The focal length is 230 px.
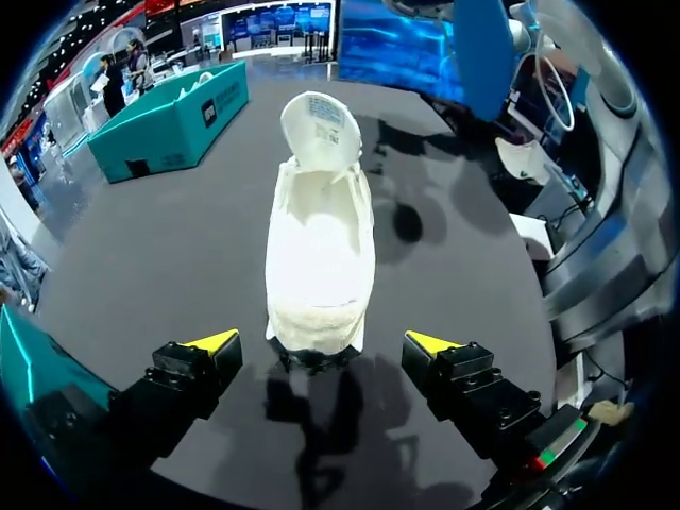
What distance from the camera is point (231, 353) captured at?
8.7 cm

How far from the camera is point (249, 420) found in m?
0.160

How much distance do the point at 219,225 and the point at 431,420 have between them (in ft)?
1.135

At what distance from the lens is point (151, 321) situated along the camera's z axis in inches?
7.72

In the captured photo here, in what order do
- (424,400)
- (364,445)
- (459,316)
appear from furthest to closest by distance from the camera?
(459,316), (424,400), (364,445)

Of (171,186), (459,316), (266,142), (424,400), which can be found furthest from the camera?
(266,142)

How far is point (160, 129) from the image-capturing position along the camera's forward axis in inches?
10.17

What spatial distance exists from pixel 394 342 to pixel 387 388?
48 mm

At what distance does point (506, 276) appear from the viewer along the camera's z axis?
0.261 meters

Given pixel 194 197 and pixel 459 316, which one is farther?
pixel 194 197

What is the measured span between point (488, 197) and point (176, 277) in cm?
53.5

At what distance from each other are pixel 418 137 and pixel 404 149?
92mm

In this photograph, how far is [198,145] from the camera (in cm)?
33.5

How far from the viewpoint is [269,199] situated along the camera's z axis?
1.003ft

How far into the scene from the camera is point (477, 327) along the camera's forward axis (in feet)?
0.722

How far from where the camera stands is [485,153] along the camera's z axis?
202.7 cm

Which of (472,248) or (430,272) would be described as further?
(472,248)

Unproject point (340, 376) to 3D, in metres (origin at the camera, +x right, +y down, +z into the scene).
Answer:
(0.007, 0.116, 0.191)

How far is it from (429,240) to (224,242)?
0.882 feet

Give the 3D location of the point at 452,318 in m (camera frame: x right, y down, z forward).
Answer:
(0.138, 0.074, 0.227)

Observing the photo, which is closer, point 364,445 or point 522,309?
point 364,445

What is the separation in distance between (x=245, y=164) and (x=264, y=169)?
0.042m

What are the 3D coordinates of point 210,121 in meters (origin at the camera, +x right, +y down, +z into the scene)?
(-0.254, -0.277, 0.358)
